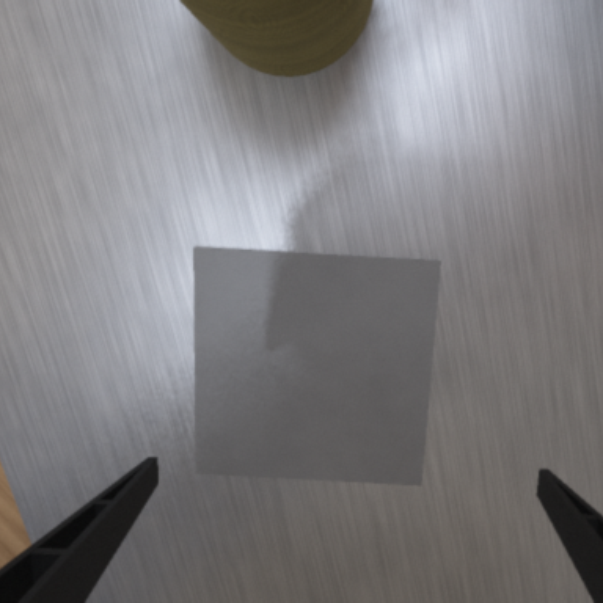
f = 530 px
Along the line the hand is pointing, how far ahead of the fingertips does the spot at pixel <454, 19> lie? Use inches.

3.4 inches

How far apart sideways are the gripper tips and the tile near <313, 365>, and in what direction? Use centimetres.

left by 1.6 centimetres

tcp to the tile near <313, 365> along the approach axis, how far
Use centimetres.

8.5 centimetres

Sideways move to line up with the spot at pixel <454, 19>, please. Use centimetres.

right by 3.9 centimetres

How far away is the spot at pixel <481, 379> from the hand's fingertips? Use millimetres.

104 millimetres

